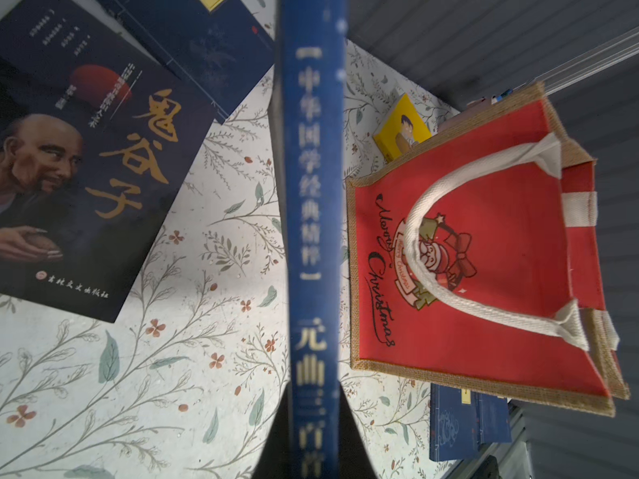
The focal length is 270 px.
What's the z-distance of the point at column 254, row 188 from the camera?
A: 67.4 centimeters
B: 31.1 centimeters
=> B
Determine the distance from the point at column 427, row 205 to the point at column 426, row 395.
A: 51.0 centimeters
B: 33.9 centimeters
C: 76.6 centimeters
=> B
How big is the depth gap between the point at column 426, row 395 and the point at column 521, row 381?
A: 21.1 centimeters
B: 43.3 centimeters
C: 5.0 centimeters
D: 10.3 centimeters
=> A
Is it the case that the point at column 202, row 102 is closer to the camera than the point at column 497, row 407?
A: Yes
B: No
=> A
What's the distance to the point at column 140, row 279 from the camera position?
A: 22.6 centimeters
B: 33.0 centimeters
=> A
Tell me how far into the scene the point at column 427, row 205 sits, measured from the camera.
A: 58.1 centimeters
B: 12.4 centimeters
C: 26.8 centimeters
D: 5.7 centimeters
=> C
